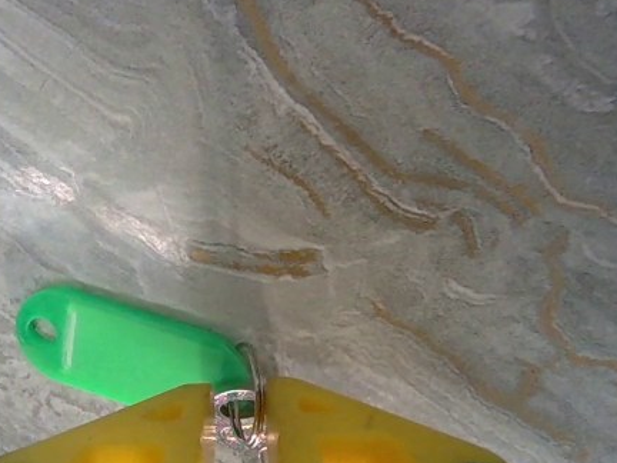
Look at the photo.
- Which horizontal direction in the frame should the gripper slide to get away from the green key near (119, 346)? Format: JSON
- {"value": "right"}
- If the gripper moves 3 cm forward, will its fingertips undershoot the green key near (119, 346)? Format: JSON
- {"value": false}
